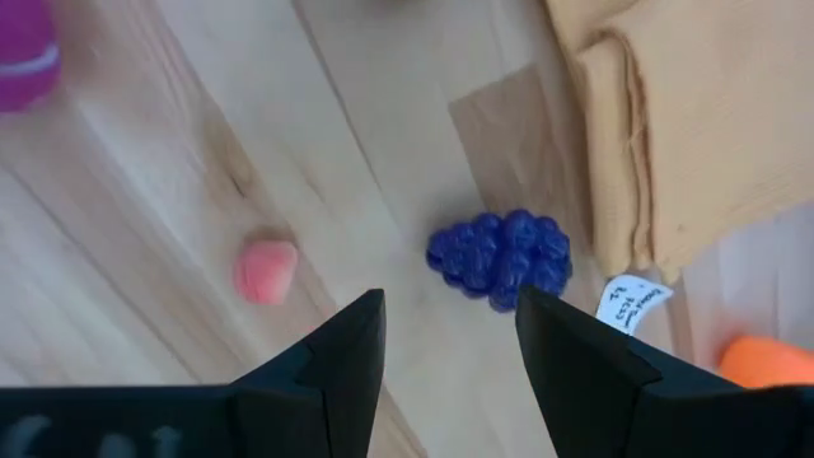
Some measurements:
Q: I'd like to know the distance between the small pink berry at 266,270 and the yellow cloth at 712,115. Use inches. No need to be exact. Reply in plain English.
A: The small pink berry at 266,270 and the yellow cloth at 712,115 sit about 8 inches from each other.
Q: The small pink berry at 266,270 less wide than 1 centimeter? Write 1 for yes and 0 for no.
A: 0
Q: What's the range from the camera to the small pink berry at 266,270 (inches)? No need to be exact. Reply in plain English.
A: Relative to the camera, the small pink berry at 266,270 sits at a depth of 7 inches.
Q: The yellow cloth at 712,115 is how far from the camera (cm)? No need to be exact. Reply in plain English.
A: The yellow cloth at 712,115 sits 19 centimeters from the camera.
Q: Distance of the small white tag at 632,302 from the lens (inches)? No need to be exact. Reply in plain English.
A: Relative to the camera, the small white tag at 632,302 sits at a depth of 10 inches.
